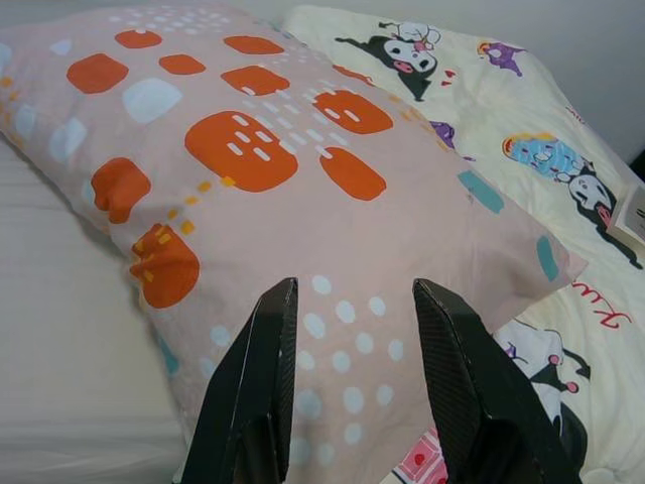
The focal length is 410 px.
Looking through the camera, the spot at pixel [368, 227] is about 0.294 meters away.
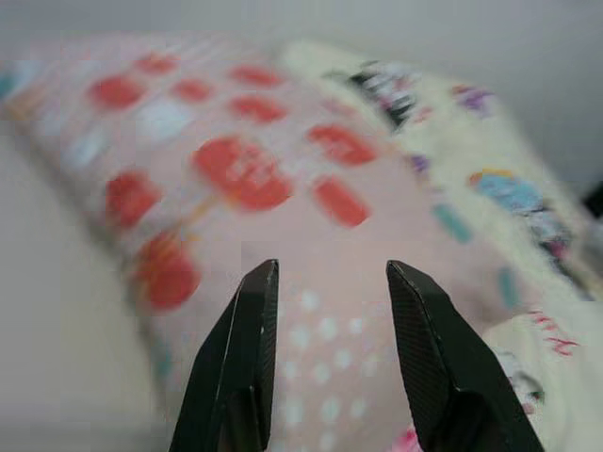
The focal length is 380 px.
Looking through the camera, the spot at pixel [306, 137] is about 0.386 meters away.
